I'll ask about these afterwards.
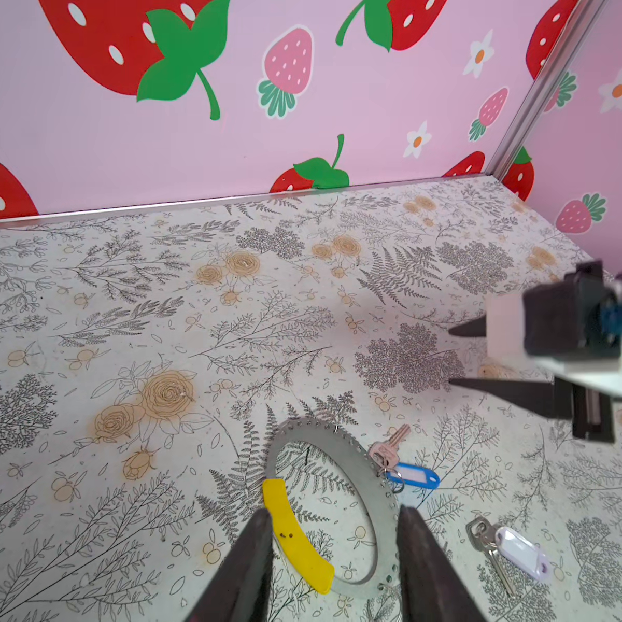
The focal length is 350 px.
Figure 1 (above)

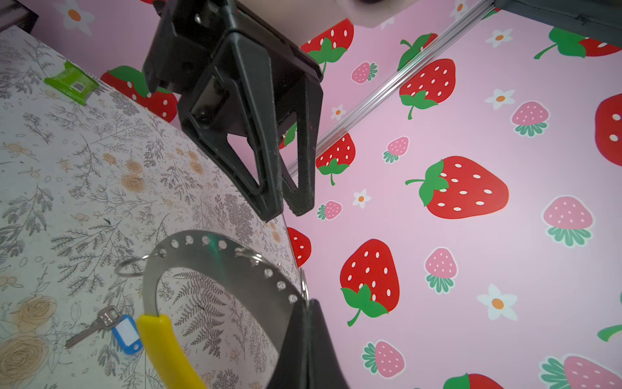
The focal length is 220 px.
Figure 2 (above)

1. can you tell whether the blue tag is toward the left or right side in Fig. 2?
left
